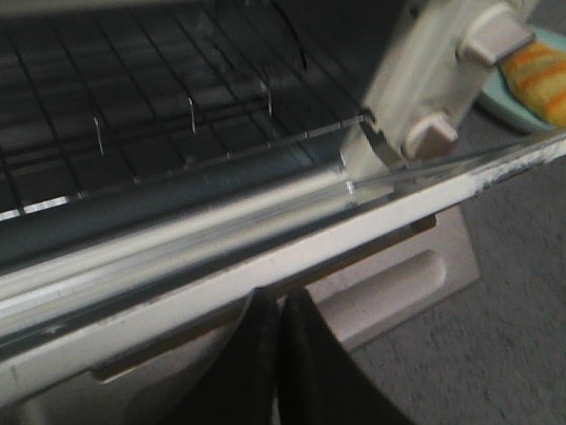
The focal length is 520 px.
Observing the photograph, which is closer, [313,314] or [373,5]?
[313,314]

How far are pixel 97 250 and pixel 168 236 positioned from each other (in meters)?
0.04

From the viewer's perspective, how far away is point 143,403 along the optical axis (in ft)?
0.41

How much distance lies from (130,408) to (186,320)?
0.03 metres

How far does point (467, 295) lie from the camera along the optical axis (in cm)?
34.0

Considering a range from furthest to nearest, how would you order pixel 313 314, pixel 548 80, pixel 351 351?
pixel 548 80 > pixel 351 351 > pixel 313 314

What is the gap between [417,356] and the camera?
11.99 inches

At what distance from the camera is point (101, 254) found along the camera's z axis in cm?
25.9

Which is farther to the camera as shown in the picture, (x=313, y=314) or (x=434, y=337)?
(x=434, y=337)

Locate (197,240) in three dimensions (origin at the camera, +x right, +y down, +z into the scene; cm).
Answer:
(-4.6, 1.5, 27.8)

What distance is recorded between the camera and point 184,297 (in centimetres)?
11.6

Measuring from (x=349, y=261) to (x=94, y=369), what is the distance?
2.70 inches

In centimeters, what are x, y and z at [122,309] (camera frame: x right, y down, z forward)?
(-3.4, 2.0, 11.1)

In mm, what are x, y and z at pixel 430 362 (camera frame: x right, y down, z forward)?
(84, 85, 304)

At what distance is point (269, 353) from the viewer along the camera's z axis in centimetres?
8.6

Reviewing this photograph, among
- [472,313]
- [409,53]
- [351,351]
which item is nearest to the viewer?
[351,351]

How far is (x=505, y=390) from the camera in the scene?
0.989ft

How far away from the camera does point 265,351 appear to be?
0.284 ft

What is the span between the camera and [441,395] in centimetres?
29.2

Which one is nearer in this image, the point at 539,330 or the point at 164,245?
the point at 164,245

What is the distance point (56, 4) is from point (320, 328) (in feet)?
0.36

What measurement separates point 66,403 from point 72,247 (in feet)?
0.53

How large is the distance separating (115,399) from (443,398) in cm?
21.9
